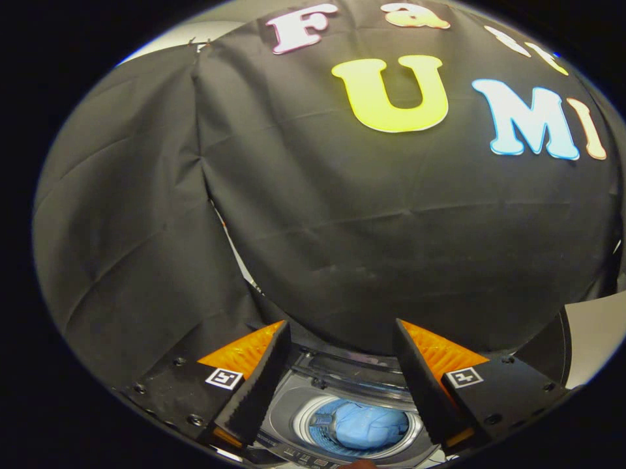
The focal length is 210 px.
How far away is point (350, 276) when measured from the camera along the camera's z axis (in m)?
0.731

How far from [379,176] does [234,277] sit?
0.592 meters

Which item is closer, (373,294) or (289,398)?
(289,398)

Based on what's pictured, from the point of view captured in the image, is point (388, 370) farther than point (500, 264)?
No

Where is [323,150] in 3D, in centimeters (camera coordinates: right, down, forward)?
(2.1, -28.1, 57.7)

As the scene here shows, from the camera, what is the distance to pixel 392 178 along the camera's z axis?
22.30 inches

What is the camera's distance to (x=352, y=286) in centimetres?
74.6

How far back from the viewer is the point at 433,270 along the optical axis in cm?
63.3

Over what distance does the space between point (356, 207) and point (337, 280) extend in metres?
0.309

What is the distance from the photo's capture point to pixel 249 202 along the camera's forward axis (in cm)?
65.8

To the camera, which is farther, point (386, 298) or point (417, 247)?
point (386, 298)

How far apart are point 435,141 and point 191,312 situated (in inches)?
38.11

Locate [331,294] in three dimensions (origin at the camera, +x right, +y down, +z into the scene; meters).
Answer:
(0.066, 0.261, 0.777)

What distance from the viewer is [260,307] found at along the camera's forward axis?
76.4 cm

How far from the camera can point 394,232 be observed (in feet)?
2.075

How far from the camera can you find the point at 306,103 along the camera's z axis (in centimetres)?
52.0

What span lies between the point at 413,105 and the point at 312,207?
47.2 cm

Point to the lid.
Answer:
(353,370)

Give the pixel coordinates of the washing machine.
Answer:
(288, 407)

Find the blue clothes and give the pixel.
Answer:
(373, 425)
